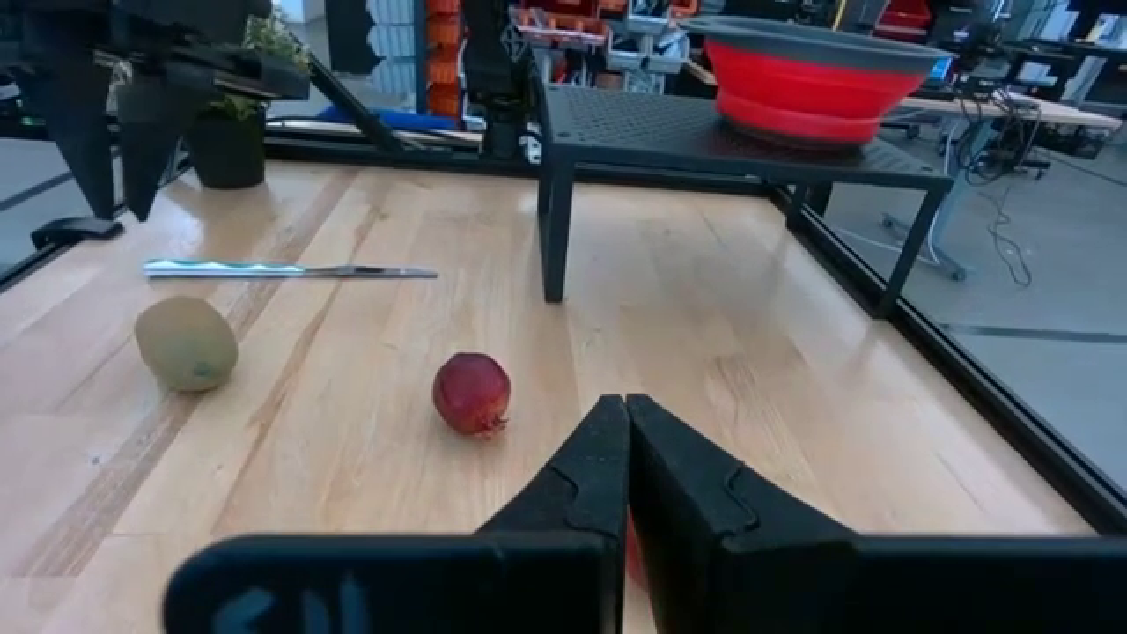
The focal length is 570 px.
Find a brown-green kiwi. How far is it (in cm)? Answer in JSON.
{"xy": [185, 335], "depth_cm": 33.1}
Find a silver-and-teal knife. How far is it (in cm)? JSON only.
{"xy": [159, 266], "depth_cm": 45.4}
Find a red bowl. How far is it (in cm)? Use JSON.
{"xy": [812, 81], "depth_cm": 41.9}
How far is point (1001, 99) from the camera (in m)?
2.348
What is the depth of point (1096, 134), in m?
2.408
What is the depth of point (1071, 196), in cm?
396.6
